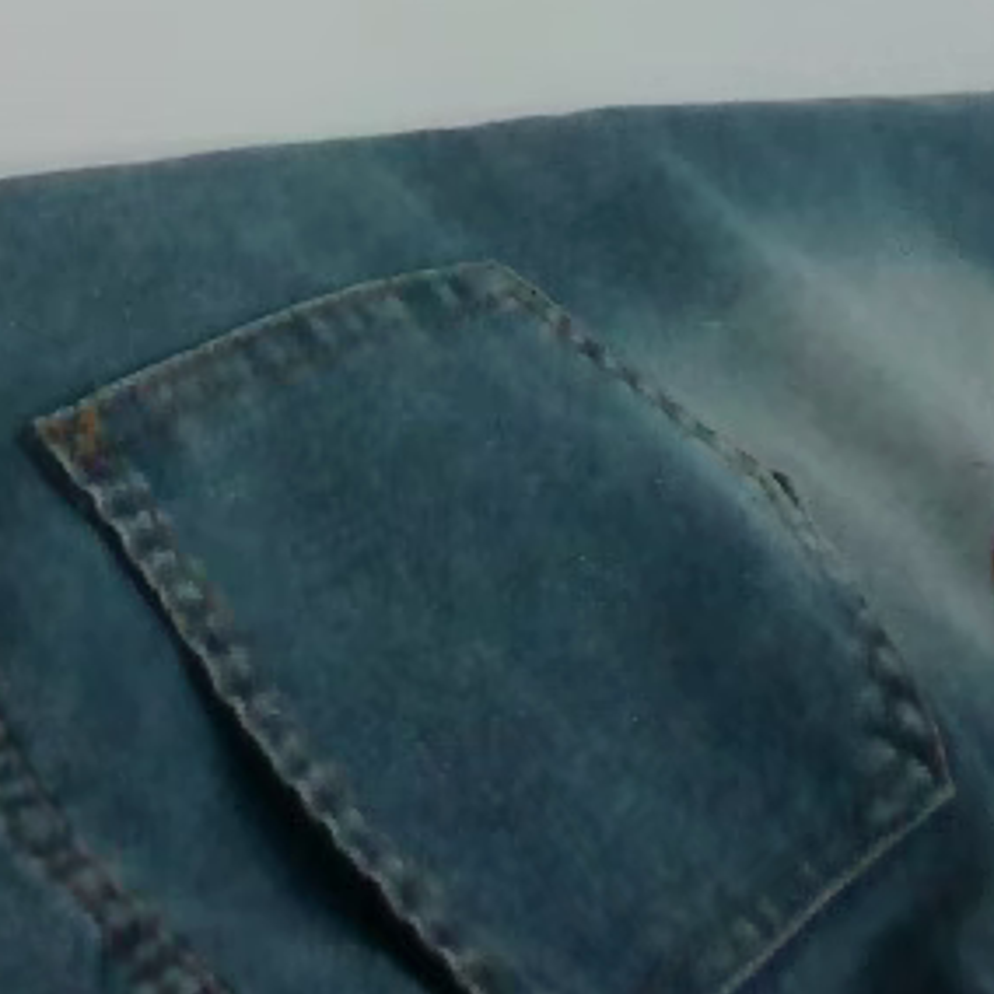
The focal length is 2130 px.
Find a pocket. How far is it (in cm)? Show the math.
Location: (551, 656)
Endpoints: (284, 312), (774, 946)
Span in the image = sqrt((774 - 284)^2 + (946 - 312)^2) = 801 px
Actual span: about 12.0 cm
Distance = focal length * actual span / span in the image = 2130 * 12.0 / 801 = 31.9 cm
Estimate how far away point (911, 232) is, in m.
0.453
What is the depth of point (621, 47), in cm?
45.4
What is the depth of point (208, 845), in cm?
28.1
